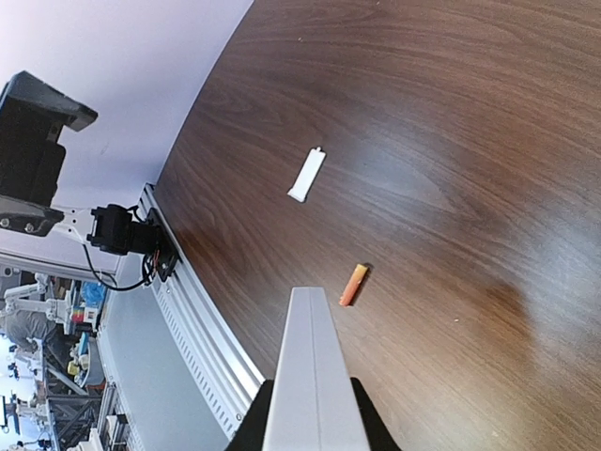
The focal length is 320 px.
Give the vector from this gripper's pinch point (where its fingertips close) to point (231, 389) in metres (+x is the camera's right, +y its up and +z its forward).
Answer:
(-0.100, -0.167, 0.286)

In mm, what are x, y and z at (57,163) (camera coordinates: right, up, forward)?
(-187, 46, 187)

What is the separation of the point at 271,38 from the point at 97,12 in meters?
0.390

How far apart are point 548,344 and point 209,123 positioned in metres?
0.608

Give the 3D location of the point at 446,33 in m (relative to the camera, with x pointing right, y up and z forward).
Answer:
(0.154, 0.207, 0.282)

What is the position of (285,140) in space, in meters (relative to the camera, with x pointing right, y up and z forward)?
(-0.027, 0.110, 0.414)

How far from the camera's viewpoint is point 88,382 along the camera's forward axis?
4.757 ft

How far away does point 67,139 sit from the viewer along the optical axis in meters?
0.549

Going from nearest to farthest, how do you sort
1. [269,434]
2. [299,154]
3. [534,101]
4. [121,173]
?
1. [269,434]
2. [534,101]
3. [299,154]
4. [121,173]

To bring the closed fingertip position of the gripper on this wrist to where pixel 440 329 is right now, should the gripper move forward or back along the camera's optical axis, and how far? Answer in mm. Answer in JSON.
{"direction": "forward", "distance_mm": 143}

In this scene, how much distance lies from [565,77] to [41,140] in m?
0.425

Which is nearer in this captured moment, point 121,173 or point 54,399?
point 121,173

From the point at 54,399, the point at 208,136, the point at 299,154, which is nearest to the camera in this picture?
the point at 299,154

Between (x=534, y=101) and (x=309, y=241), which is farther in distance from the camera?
(x=309, y=241)

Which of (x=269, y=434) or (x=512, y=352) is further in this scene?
(x=512, y=352)

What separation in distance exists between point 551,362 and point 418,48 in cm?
33.0

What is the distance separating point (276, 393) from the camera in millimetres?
70

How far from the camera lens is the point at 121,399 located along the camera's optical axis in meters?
0.645

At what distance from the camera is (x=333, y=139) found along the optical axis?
1.172ft

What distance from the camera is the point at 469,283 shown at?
9.02 inches

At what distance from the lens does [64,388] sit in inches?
96.24

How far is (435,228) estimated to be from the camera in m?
0.259

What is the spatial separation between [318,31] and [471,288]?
0.411 m

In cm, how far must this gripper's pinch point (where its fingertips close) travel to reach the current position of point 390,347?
19.2

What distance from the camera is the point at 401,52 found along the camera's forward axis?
1.040ft

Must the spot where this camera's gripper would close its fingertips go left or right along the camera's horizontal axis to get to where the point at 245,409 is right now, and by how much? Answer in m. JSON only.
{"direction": "left", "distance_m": 0.078}

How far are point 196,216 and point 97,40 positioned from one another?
1.472 feet
